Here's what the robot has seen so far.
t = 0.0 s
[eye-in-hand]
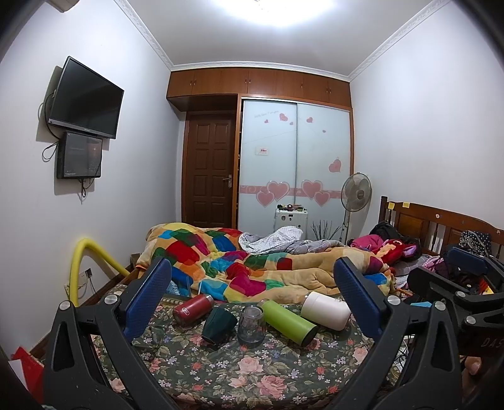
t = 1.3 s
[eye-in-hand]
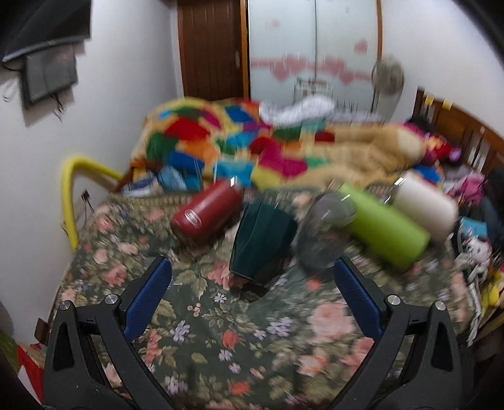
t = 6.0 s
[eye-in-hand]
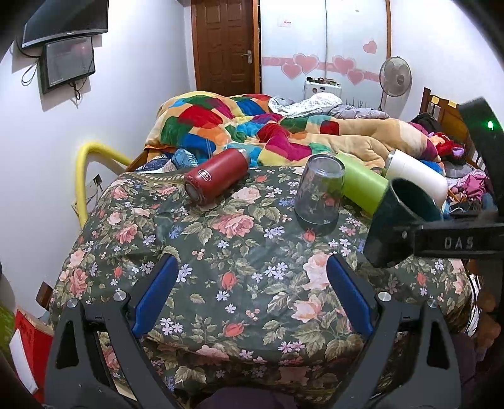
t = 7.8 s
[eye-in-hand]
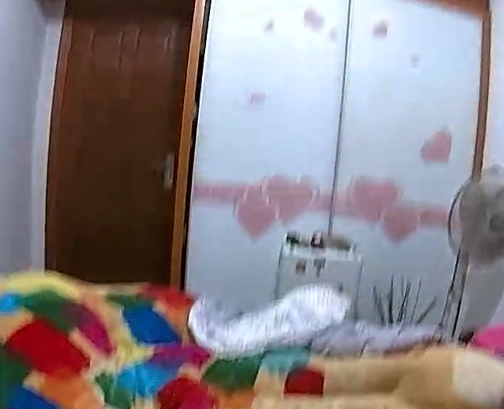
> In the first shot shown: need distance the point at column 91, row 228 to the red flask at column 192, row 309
123.9 centimeters
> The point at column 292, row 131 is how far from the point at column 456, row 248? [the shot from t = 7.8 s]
97.3 centimeters
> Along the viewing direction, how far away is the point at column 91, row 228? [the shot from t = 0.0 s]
108.6 centimeters
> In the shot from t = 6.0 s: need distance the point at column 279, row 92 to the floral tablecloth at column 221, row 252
211.7 centimeters
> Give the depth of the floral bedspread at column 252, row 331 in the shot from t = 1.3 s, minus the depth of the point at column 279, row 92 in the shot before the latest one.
-169.9 centimeters
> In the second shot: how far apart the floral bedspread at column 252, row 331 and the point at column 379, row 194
45.8 centimeters
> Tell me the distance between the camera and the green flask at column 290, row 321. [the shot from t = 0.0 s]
41.1 centimeters
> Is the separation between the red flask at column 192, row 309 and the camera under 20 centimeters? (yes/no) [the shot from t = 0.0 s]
no
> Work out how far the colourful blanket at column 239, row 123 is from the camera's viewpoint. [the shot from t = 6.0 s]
85.3 centimeters
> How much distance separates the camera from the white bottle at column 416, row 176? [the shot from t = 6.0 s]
24.7 centimeters
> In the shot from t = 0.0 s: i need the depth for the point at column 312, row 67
208.3 centimeters
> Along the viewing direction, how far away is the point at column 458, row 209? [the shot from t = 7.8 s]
189.0 centimeters
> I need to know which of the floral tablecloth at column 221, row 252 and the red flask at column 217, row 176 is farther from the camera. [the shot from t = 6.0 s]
the red flask
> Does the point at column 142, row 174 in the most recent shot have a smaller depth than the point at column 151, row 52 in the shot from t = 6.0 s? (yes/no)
no
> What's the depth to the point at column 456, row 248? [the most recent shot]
196.1 centimeters
